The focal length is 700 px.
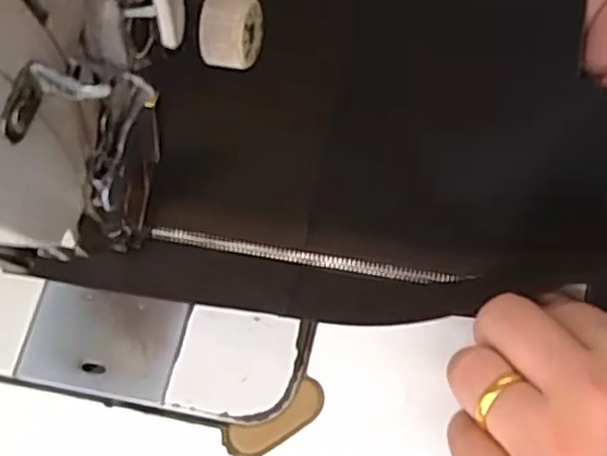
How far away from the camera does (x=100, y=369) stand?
30.6 centimetres

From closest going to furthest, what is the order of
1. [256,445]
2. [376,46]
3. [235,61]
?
1. [235,61]
2. [256,445]
3. [376,46]

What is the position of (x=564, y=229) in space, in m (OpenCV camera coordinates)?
(0.108, 0.001, 0.280)

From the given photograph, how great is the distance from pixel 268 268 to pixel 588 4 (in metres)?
0.17

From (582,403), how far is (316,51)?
8.12 inches

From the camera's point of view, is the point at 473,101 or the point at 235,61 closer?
the point at 235,61

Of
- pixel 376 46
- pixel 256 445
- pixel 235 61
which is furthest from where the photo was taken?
pixel 376 46

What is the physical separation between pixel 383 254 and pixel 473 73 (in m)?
0.09

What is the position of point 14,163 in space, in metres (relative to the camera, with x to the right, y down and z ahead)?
(-0.064, -0.014, 0.170)

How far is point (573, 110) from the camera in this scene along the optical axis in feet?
0.91

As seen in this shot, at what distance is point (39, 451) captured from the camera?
350mm

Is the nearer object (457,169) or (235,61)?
(235,61)

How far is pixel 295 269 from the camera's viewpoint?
0.31 m

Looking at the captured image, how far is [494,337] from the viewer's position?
23.3cm

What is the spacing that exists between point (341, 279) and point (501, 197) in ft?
0.25

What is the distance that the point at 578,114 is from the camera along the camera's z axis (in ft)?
0.91

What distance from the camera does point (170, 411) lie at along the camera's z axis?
297 mm

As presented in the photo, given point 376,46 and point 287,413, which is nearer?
point 287,413

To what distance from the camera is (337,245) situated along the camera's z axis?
0.31 metres

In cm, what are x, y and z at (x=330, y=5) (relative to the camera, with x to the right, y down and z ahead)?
(1.4, -10.4, 33.6)

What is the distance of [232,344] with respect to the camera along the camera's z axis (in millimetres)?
302

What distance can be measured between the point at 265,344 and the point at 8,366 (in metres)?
0.11
